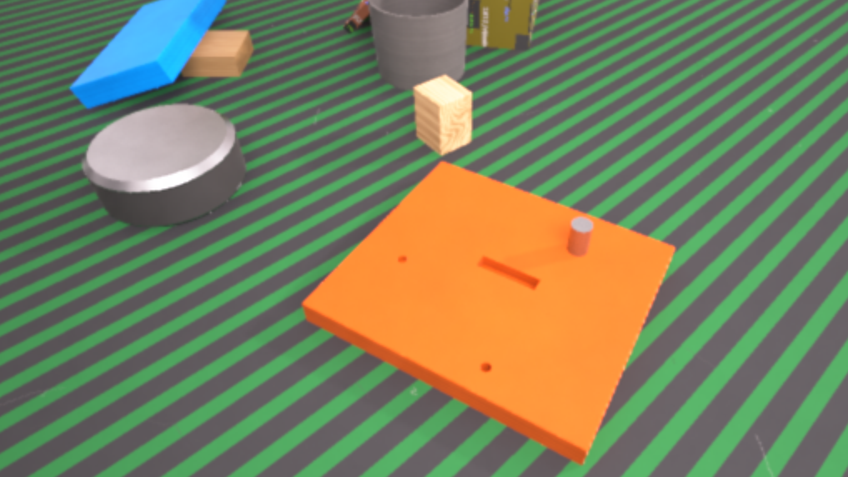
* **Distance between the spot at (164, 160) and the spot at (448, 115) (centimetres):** 17.1
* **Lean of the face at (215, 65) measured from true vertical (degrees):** 2
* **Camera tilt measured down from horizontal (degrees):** 45
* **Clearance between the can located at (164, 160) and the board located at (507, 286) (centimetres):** 9.8
